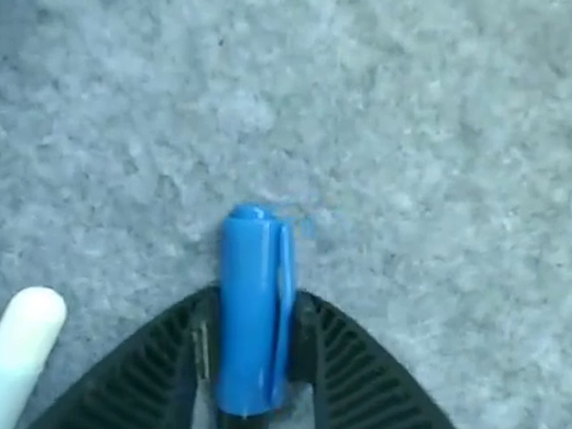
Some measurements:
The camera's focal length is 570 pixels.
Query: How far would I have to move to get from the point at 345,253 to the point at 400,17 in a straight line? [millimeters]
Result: I get 50 millimeters.
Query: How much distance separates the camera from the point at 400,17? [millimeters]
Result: About 118 millimeters from the camera.
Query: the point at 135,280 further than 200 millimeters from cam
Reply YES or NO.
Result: NO
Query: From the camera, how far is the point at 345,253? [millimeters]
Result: The depth is 123 millimeters.
